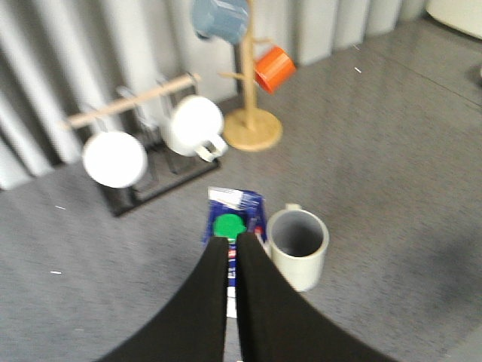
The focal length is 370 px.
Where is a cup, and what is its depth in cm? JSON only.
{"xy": [302, 260], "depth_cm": 49.1}
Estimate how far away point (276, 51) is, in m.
0.737
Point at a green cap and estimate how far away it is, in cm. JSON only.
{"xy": [228, 225], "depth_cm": 41.9}
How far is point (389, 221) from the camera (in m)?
0.634
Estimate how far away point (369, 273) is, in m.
0.571
